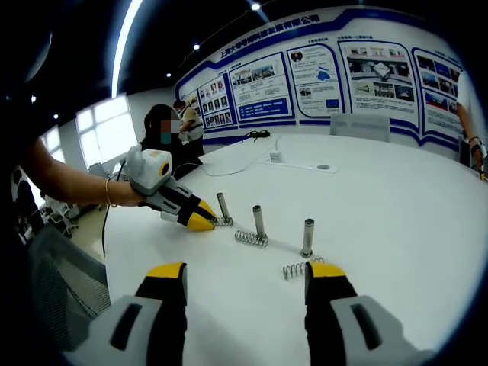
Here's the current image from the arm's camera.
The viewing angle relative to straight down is 67 degrees.
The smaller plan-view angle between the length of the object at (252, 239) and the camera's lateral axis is 24 degrees.
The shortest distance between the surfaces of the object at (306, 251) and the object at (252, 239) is 2 inches.
